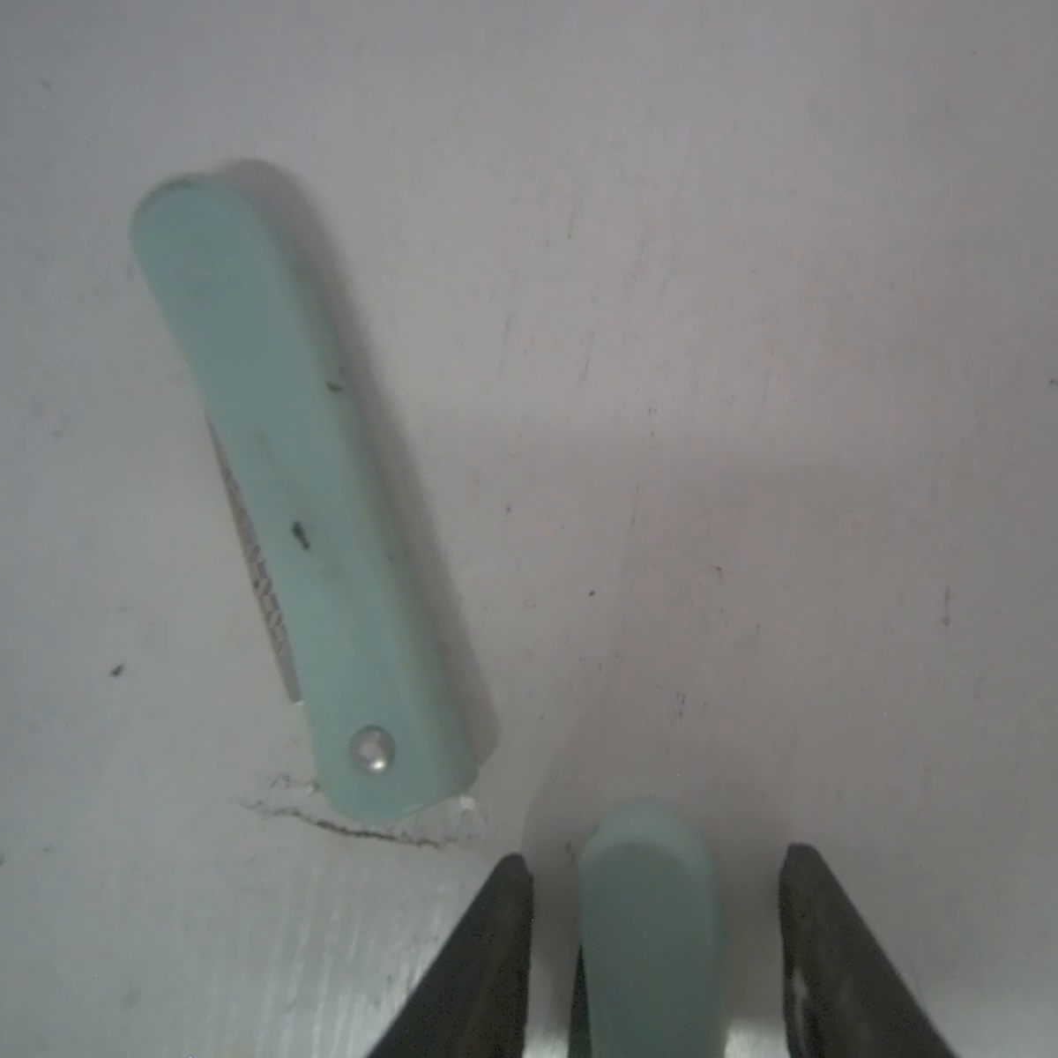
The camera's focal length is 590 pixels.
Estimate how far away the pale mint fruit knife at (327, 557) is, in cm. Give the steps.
Actual size: about 9.5 cm
Opposite edges: (195, 175), (414, 809)
Apparent size = sqrt((414 - 195)^2 + (809 - 175)^2) = 671 px
Distance = focal length * actual size / apparent size = 590 * 9.5 / 671 = 8.4 cm
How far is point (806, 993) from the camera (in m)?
0.076
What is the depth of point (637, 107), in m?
0.098
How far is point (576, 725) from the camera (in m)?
0.095
